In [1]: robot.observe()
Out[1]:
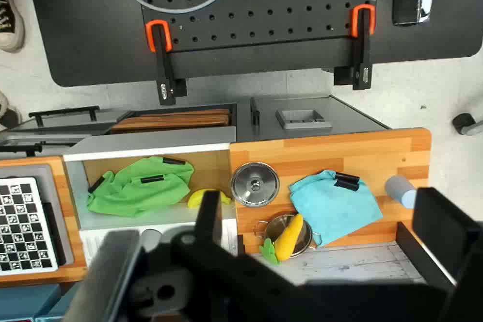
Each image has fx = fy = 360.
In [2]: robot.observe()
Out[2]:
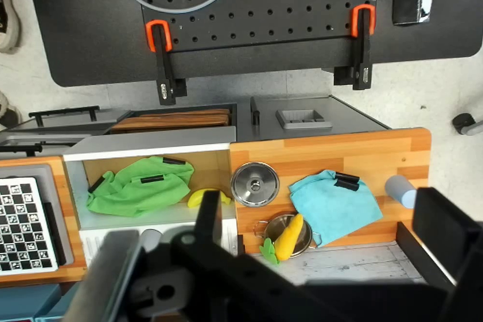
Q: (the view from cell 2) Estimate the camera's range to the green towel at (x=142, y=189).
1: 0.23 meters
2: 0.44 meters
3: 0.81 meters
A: 3
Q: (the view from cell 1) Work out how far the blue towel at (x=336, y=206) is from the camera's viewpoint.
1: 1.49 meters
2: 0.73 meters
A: 2
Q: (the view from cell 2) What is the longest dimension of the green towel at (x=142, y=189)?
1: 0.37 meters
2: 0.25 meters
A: 2
